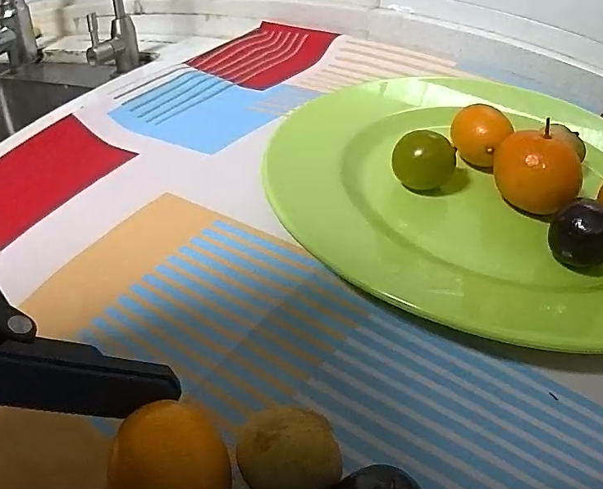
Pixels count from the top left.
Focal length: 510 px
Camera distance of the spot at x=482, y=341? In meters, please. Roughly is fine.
approx. 0.16 meters
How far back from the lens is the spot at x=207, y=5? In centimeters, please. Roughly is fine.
approx. 47 centimeters
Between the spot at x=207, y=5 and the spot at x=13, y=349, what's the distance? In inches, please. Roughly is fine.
approx. 18 inches
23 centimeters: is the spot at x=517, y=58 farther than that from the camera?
yes
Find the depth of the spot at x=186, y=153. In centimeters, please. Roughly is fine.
approx. 28 centimeters
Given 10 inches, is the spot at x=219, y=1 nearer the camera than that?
no
